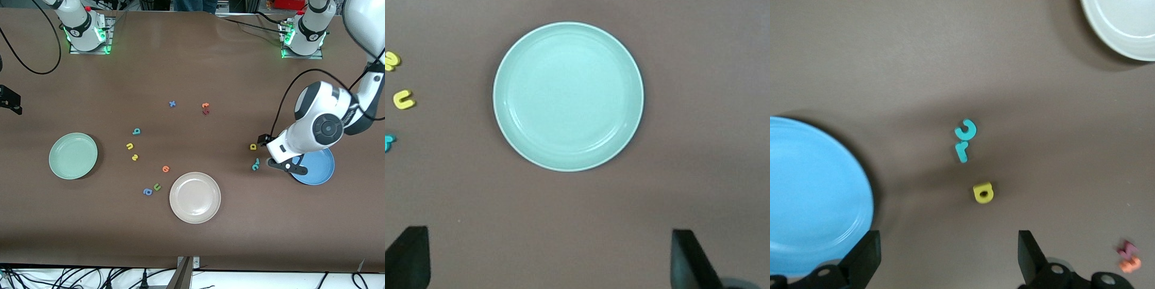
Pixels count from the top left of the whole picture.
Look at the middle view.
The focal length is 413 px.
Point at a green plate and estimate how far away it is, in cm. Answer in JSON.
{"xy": [567, 98], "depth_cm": 56.3}
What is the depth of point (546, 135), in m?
0.568
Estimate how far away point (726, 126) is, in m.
0.574
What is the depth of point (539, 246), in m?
0.594
